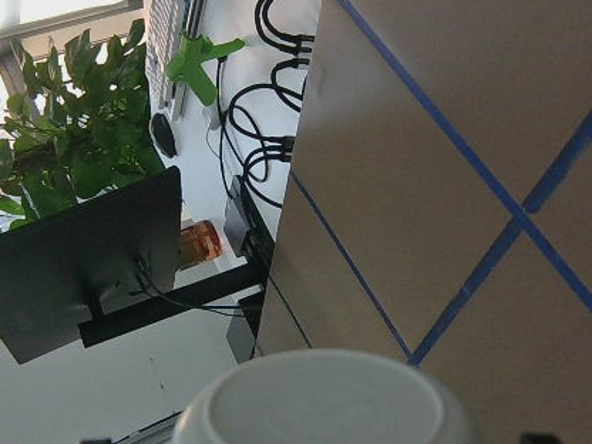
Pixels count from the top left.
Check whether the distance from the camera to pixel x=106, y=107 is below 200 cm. no
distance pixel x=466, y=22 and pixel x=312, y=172 29.4 cm
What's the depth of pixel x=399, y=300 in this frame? 59.5 cm
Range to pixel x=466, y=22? 39.2 cm
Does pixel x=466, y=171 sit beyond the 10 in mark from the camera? yes
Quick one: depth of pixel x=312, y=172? 66.5 cm
